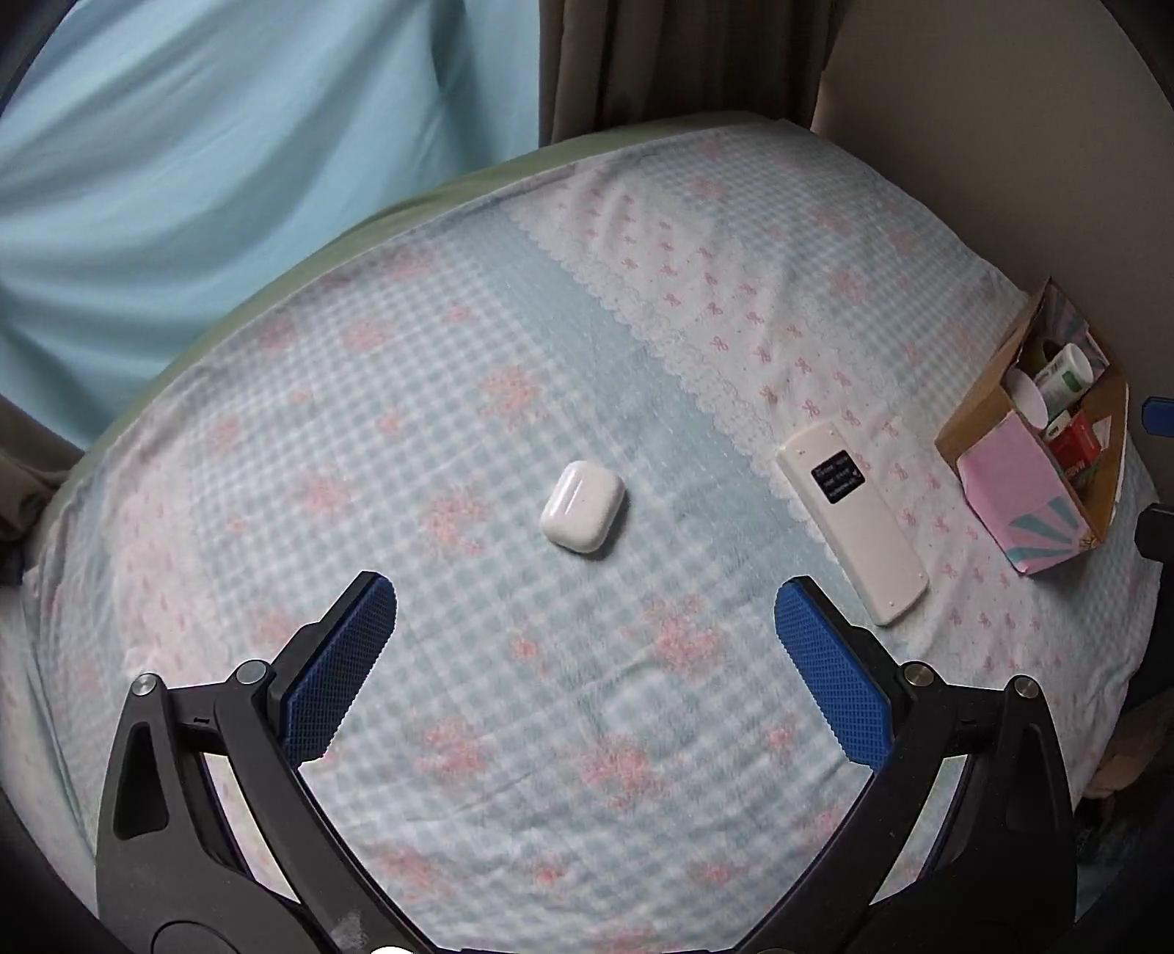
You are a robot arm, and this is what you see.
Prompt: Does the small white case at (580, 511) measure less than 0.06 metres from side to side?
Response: Yep.

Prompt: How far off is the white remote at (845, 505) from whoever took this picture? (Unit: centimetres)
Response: Roughly 28 centimetres.

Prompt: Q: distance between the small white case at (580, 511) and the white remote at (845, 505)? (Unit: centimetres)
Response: Roughly 19 centimetres.

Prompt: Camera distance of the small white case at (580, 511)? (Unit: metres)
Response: Roughly 0.29 metres.

